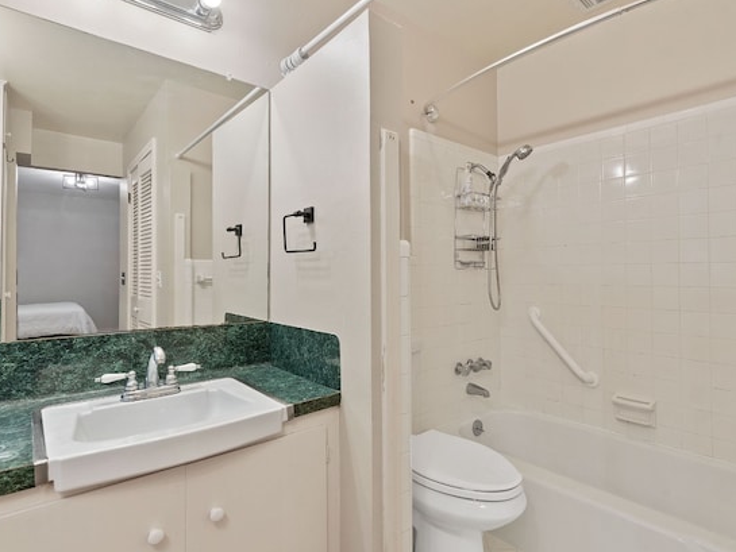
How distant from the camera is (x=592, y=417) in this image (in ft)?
6.94

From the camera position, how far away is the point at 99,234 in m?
1.43

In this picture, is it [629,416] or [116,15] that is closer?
[116,15]

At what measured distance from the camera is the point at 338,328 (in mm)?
1354

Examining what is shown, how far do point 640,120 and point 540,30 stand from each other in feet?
2.41

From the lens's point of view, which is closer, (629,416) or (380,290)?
(380,290)

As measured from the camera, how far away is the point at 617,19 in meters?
2.09

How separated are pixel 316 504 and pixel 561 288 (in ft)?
5.73

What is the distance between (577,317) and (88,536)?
2233 mm

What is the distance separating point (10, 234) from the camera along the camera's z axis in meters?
1.27

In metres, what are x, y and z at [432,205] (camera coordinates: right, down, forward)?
(0.35, -0.38, 2.18)

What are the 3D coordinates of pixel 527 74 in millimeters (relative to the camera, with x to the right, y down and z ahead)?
(975, -1228, 2459)

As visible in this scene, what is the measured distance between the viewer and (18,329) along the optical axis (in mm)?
1260

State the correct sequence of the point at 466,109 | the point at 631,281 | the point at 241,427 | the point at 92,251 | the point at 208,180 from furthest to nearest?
the point at 466,109, the point at 631,281, the point at 208,180, the point at 92,251, the point at 241,427

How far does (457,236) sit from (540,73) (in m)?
1.12

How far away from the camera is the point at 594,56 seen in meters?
2.17

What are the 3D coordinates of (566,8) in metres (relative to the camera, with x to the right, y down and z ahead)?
(1.00, -1.34, 2.02)

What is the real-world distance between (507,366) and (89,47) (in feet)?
8.21

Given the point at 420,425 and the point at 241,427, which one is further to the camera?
the point at 420,425

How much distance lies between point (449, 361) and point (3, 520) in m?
1.83

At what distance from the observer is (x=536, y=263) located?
2380 millimetres

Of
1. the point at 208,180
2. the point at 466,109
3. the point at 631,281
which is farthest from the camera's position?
the point at 466,109

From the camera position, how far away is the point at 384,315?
1237 millimetres
